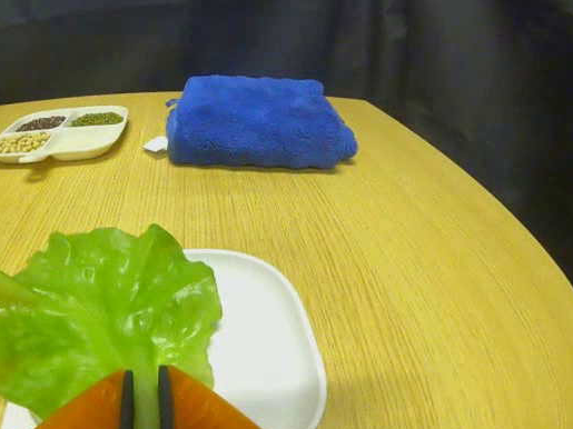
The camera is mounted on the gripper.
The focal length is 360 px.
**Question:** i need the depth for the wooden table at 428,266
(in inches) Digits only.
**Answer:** 10.7

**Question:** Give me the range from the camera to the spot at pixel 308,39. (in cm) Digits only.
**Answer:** 71.7

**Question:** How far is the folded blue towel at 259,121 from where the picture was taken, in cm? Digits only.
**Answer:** 35.7

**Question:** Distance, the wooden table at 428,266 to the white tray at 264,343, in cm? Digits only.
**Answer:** 15.6

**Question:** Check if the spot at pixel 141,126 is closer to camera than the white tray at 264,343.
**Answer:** No.

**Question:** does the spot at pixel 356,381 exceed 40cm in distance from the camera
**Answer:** No.

